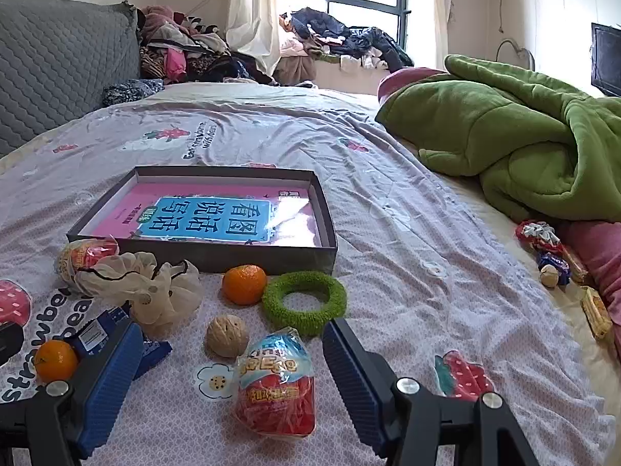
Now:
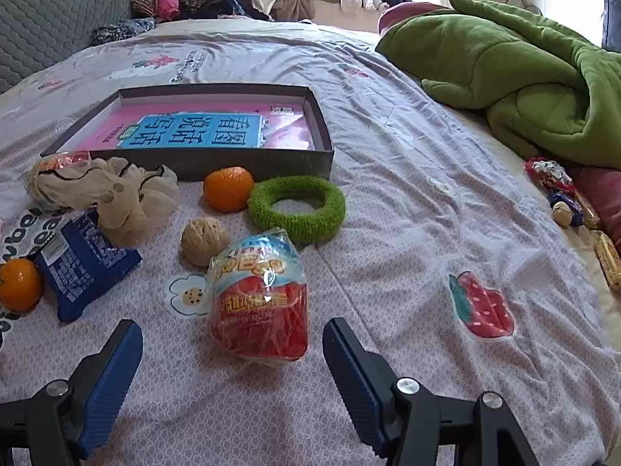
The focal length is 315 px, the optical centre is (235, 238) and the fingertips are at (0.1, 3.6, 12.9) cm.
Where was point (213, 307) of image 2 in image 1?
[239, 395]
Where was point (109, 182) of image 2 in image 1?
[144, 283]
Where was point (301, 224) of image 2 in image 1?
[309, 320]
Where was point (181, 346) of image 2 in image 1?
[209, 424]
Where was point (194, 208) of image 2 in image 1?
[214, 301]
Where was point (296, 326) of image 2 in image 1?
[306, 411]
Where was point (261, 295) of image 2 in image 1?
[279, 389]
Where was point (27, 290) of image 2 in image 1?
[66, 369]
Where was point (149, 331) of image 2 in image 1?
[181, 411]
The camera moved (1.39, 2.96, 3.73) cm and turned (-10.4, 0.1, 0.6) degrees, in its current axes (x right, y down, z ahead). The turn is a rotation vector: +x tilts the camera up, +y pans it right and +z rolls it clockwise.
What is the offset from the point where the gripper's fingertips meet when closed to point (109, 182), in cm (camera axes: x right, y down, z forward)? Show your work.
Same point in image 1: (144, 283)
Lens distortion: too large to triangulate
Estimated depth ~ 18.8 cm
Right of the camera ~ -8.0 cm
Down from the camera ~ -3.6 cm
From the fingertips = (right, down, depth) - fingertips = (-8.0, -3.6, 18.8) - (0.1, 3.6, 12.9) = (-8.1, -7.2, 5.9) cm
If I closed now, would that point be between the fingertips? no
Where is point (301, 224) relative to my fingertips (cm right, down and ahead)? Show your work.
Same point in image 1: (309, 320)
Lens distortion: too large to triangulate
Estimated depth ~ 21.1 cm
Right of the camera = (x - centre x) * depth / focal length = (301 - 235) * 21.1 / 315 = 4.4 cm
Down from the camera = (y - centre y) * depth / focal length = (224 - 238) * 21.1 / 315 = -0.9 cm
From the fingertips = (right, down, depth) - fingertips = (4.4, -0.9, 21.1) - (0.1, 3.6, 12.9) = (4.3, -4.5, 8.2) cm
If I closed now, would that point be between the fingertips? no
